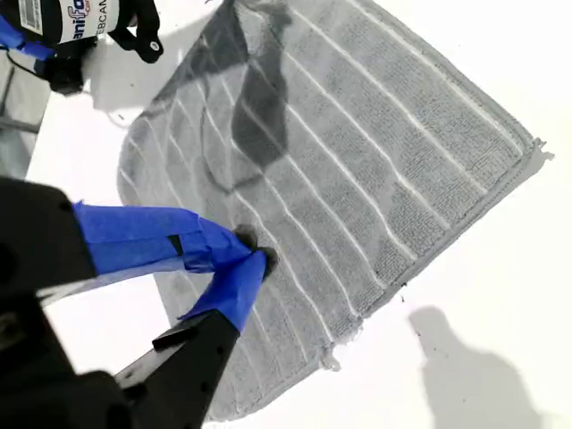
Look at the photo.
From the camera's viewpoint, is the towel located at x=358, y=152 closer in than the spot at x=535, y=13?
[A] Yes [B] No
B

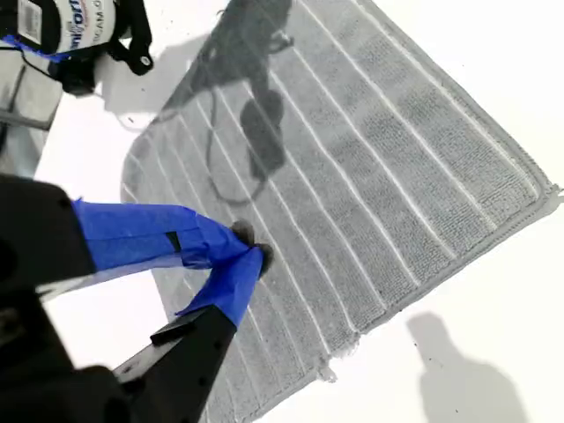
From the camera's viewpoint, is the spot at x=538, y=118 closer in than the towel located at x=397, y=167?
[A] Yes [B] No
A

